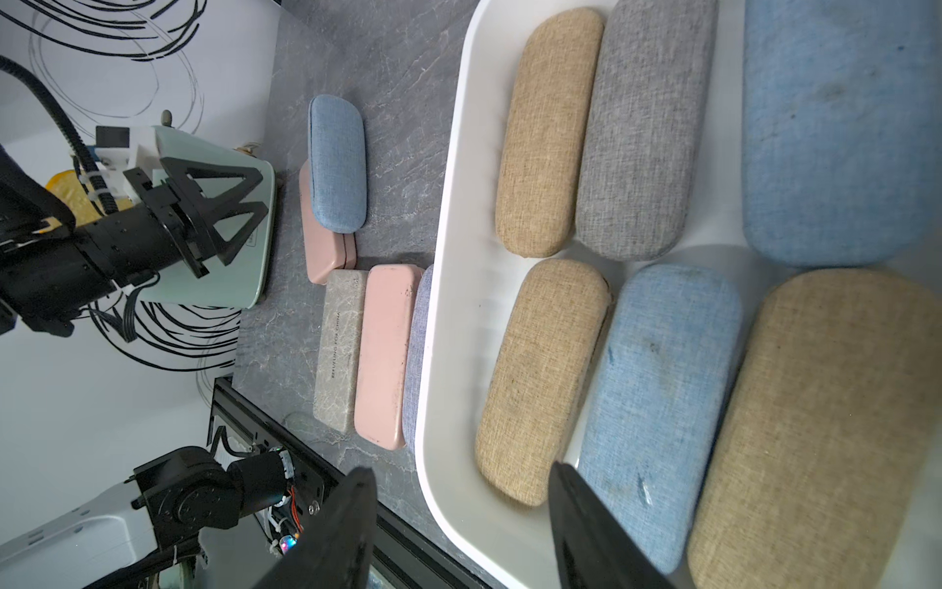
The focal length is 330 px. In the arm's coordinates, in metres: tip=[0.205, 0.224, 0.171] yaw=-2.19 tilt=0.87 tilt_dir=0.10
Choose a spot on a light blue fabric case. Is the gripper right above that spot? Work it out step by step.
Light blue fabric case: pixel (665, 362)
Going straight down, the gripper lands at: (596, 413)
Gap right in the picture ≈ 0.039 m
Gap up in the picture ≈ 0.029 m
Picture right, in the arm's axes = (cos(yaw), sin(yaw)) = (cos(-2.19), sin(-2.19)) = (-0.580, -0.814)
Picture up, in the arm's axes = (-sin(yaw), cos(yaw)) = (0.814, -0.580)
Move = gap right × picture right + gap up × picture up = 0.039 × (-0.580, -0.814) + 0.029 × (0.814, -0.580) = (0.001, -0.049) m
Target = tip + move = (0.205, 0.224) + (0.001, -0.049) = (0.206, 0.175) m
Length of the move = √(0.001² + (-0.049)²) = 0.049 m
Lined up (within 0.02 m)? 0.049 ≥ 0.02, so no
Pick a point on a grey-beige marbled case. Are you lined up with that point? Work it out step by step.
Grey-beige marbled case: pixel (341, 326)
Going straight down, the gripper lands at: (596, 413)
Gap right in the picture ≈ -0.260 m
Gap up in the picture ≈ 0.055 m
Picture right, in the arm's axes = (cos(yaw), sin(yaw)) = (cos(-2.19), sin(-2.19)) = (-0.580, -0.814)
Picture up, in the arm's axes = (-sin(yaw), cos(yaw)) = (0.814, -0.580)
Move = gap right × picture right + gap up × picture up = -0.260 × (-0.580, -0.814) + 0.055 × (0.814, -0.580) = (0.196, 0.180) m
Target = tip + move = (0.205, 0.224) + (0.196, 0.180) = (0.401, 0.404) m
Length of the move = √(0.196² + 0.180²) = 0.266 m
Lined up (within 0.02 m)? 0.266 ≥ 0.02, so no
